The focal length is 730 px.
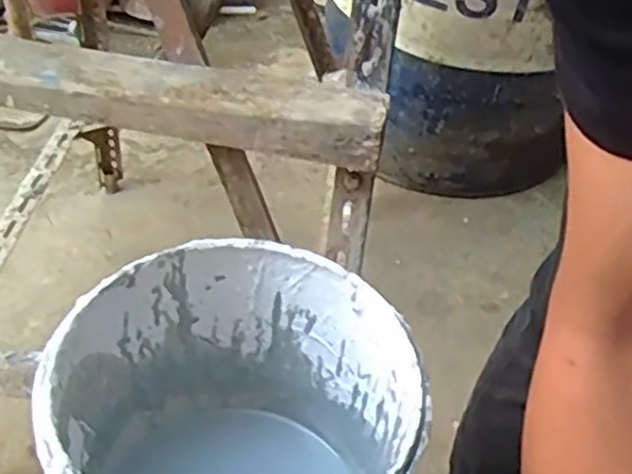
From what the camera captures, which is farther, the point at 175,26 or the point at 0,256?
the point at 0,256

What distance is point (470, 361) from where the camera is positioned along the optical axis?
4.026 feet

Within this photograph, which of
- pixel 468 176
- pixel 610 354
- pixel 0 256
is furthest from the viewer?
pixel 468 176

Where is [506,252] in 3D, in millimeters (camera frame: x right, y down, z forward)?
(365, 30, 1420)

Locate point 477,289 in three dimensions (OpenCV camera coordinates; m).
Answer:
(0.292, 0.095, 1.345)

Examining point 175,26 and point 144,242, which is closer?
point 175,26

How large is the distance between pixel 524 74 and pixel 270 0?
102.9 centimetres

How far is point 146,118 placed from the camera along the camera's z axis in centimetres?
59.7

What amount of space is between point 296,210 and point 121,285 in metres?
1.135

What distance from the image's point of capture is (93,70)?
0.595m

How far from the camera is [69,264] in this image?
128.9cm

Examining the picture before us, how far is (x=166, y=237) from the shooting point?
1423mm

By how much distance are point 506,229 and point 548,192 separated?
18.1 centimetres

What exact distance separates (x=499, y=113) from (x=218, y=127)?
90.4 centimetres

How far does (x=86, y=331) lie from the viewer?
1.232 feet

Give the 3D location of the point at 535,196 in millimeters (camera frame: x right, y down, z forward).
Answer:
(470, -87, 1590)

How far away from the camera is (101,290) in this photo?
37.3 cm

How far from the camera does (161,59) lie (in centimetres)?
60.5

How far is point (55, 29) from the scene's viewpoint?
1.828 m

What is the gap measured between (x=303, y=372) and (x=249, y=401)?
61 mm

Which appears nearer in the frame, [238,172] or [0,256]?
[238,172]

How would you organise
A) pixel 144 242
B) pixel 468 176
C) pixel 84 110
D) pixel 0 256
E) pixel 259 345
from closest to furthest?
pixel 259 345, pixel 84 110, pixel 0 256, pixel 144 242, pixel 468 176

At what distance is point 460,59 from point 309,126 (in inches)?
33.88
